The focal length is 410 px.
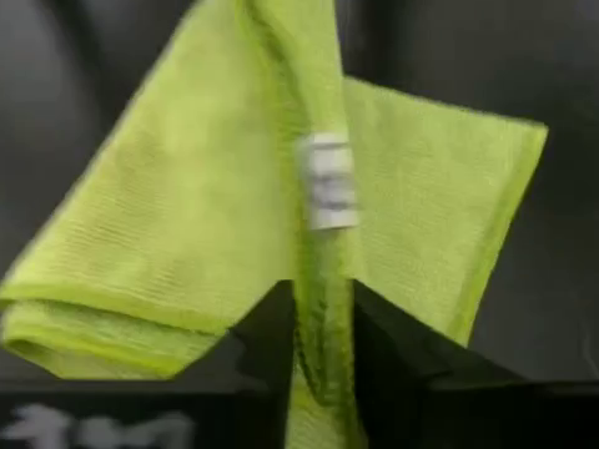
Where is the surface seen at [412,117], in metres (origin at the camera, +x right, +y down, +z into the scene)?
(0.041, -0.039, 0.151)

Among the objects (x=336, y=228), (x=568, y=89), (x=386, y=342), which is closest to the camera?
(x=386, y=342)

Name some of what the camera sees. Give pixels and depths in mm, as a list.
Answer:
- small white label (330, 183): 117 mm

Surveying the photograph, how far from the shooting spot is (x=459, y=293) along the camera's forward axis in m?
0.122

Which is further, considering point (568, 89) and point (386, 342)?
point (568, 89)

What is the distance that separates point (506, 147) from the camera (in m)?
0.148

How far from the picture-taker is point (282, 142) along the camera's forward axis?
0.461 feet

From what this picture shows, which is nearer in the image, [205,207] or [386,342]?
[386,342]

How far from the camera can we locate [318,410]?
0.106 meters

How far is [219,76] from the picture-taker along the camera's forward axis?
0.506ft

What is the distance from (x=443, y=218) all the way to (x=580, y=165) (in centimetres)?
6.4

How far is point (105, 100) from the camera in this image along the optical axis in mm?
188

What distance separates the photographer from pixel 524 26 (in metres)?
0.191

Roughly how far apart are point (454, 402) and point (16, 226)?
0.173 metres

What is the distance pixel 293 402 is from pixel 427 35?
0.172m

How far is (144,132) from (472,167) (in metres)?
0.116

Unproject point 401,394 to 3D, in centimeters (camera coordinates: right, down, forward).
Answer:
(1.6, 2.8, 6.7)

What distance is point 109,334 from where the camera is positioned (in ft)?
0.370
